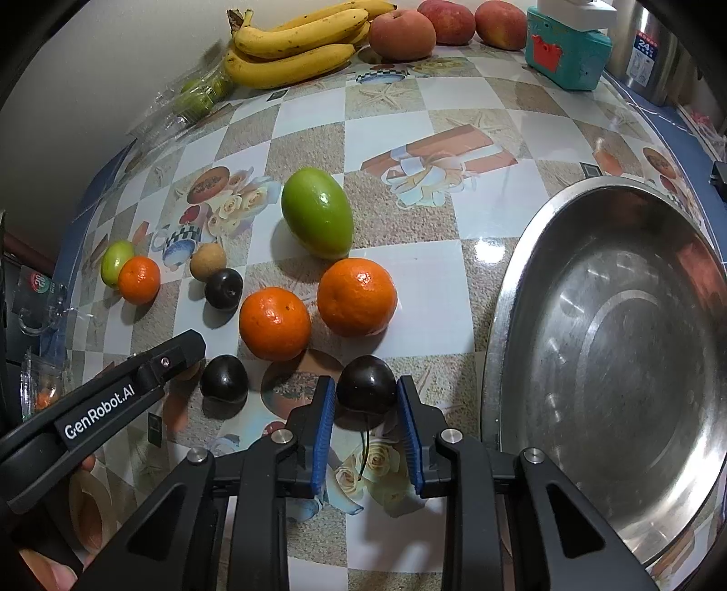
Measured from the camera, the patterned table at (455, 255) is 6 inches away.
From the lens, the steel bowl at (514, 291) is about 4 inches away.
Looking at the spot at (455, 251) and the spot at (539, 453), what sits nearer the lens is the spot at (539, 453).
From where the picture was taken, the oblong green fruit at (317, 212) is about 5 inches away.
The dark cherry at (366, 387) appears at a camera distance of 5 inches.
